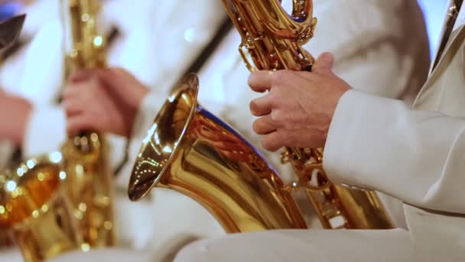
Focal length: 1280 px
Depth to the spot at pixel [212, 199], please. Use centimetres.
144.5 centimetres.
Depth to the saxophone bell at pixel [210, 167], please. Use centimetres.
143.0 centimetres.
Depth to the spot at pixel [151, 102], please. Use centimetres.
170.1 centimetres.
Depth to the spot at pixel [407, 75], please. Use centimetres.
151.8 centimetres.
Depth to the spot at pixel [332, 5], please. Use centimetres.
155.2 centimetres.
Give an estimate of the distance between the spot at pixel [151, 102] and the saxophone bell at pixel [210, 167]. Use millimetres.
294 millimetres.
